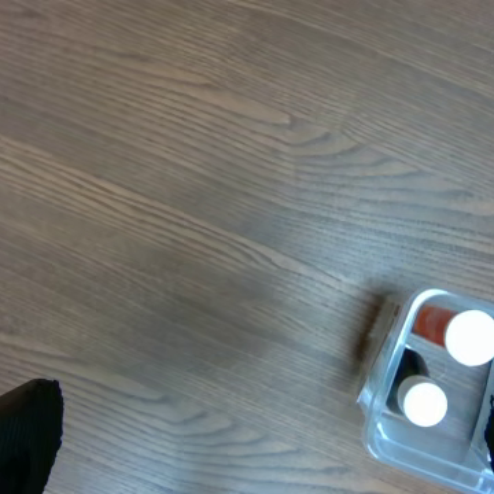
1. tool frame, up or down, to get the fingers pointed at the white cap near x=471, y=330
down
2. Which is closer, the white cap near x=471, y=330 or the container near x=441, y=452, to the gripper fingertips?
the white cap
